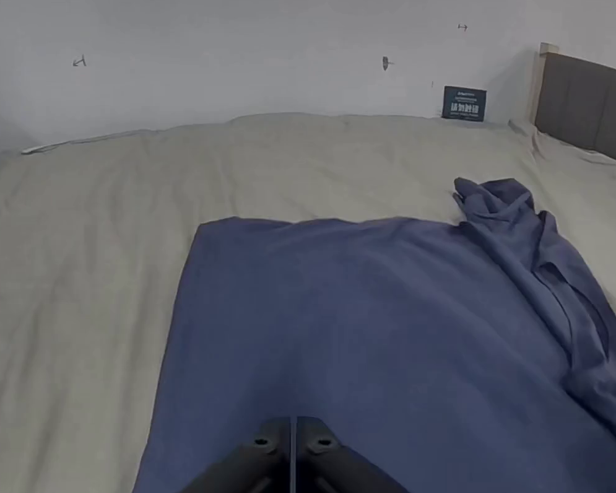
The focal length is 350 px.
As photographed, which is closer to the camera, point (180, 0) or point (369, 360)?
point (369, 360)

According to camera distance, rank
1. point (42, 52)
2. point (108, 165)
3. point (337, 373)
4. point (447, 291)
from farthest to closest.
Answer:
point (42, 52) → point (108, 165) → point (447, 291) → point (337, 373)

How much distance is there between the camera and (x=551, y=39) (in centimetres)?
98.4

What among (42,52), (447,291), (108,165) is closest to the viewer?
(447,291)

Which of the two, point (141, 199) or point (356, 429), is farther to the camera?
point (141, 199)

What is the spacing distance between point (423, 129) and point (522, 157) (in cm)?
28.7

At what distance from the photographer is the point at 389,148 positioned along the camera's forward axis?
0.753m

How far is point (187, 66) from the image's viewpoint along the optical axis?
95.5 cm

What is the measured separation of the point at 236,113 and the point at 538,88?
1065 millimetres

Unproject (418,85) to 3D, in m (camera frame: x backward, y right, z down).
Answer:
(-1.075, 0.372, -0.542)

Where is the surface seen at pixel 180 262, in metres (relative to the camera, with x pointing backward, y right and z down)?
(-0.390, -0.147, 0.018)

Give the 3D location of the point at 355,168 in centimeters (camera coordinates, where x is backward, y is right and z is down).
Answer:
(-64.6, 8.8, -14.6)

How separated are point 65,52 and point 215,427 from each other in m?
1.212

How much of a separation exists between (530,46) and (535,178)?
2.581ft

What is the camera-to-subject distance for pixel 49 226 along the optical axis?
46.7 cm

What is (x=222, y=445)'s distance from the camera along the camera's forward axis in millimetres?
220

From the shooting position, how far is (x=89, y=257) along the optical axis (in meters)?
0.394

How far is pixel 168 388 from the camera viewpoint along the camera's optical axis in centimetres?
25.5

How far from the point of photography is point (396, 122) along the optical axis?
0.981 metres

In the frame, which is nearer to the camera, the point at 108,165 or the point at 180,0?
the point at 108,165

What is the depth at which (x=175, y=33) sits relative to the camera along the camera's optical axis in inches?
35.22

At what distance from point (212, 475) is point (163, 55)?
1.146 m

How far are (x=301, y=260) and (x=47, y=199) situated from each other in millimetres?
534
